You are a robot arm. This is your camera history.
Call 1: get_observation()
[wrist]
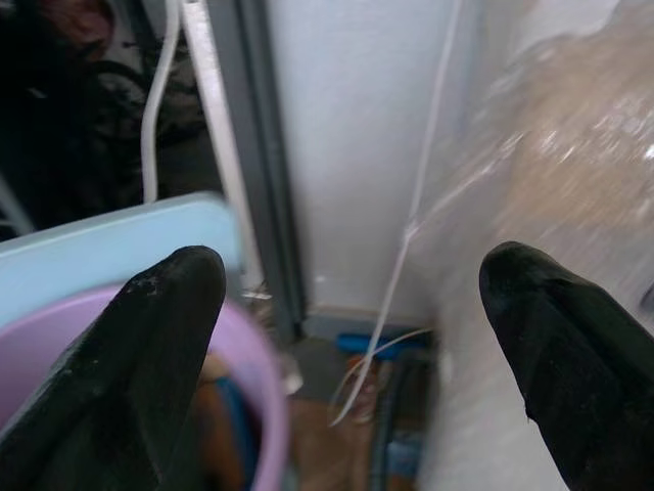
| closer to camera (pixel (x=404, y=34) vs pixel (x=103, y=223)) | Pixel (x=103, y=223). |
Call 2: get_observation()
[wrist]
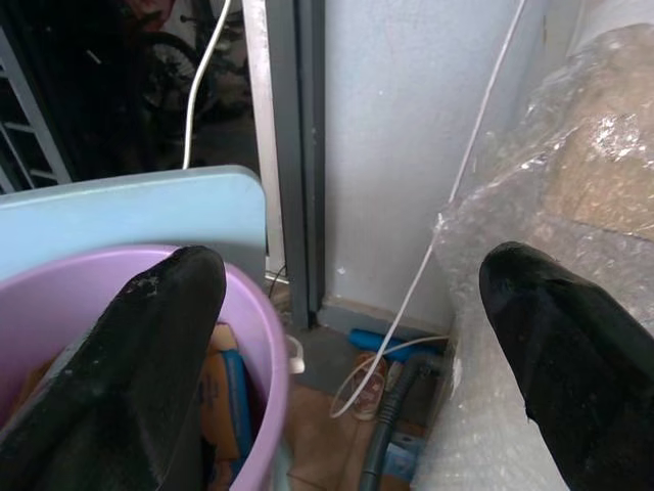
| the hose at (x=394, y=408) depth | 90.6 centimetres. |
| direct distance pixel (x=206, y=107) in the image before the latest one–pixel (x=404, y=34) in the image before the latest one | 42.8 centimetres. |
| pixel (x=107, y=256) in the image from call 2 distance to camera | 44.5 centimetres. |
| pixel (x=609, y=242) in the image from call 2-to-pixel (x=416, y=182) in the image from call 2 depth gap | 65.1 centimetres. |
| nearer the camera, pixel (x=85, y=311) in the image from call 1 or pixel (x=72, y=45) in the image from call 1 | Pixel (x=85, y=311) in the image from call 1. |
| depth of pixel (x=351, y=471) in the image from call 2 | 86.7 centimetres. |
